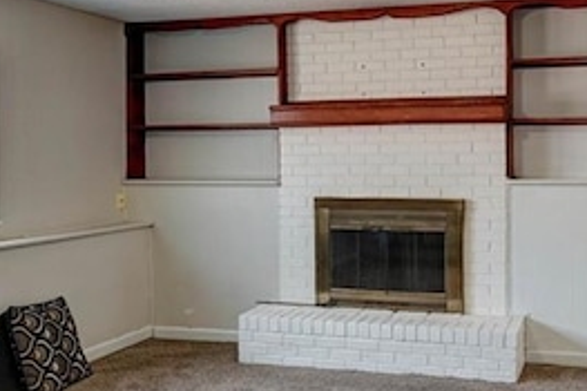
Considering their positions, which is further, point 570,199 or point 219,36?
point 219,36

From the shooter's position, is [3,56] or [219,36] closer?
[3,56]

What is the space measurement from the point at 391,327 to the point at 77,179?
2337mm

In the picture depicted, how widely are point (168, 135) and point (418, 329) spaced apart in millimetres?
2492

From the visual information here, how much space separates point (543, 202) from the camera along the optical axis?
5196mm

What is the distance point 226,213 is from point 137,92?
3.79ft

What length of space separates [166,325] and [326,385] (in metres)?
1.84

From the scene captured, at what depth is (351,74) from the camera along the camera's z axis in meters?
5.73

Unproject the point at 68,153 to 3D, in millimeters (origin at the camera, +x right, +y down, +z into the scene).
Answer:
(-1473, -273, 5679)

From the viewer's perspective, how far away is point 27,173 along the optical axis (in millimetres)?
5308

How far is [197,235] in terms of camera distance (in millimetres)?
6135

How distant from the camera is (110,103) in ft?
20.1

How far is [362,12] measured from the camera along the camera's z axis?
5.62 m

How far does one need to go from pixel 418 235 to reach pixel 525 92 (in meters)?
1.16

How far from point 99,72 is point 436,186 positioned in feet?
8.12

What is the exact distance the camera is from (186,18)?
19.9 ft

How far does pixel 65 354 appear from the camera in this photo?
4958 mm

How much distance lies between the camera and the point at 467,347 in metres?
4.88

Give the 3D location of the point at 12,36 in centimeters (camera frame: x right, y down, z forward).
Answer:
(-166, -94, 518)

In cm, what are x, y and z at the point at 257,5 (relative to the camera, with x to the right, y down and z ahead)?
(-22, -122, 552)
